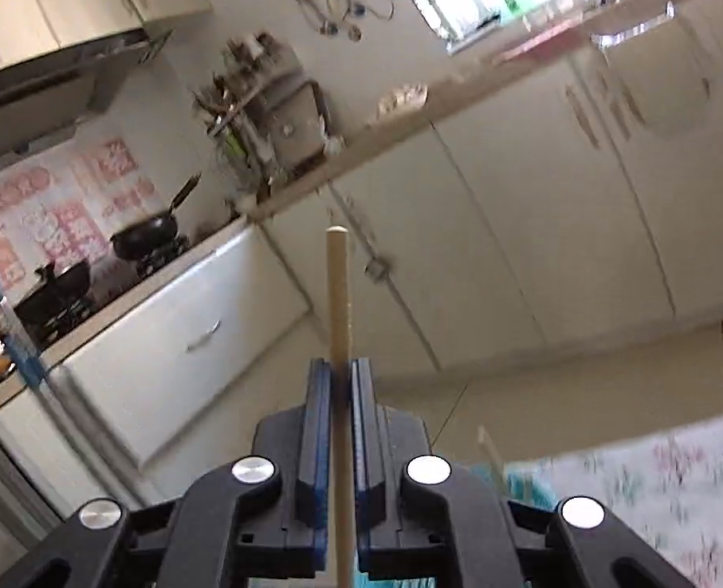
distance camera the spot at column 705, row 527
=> 0.279 m or so.
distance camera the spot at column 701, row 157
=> 0.793 m or so.
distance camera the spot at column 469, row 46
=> 1.438 m or so.
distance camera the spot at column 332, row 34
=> 1.633 m or so.
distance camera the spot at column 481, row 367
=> 1.432 m or so.
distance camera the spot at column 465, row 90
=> 1.006 m or so.
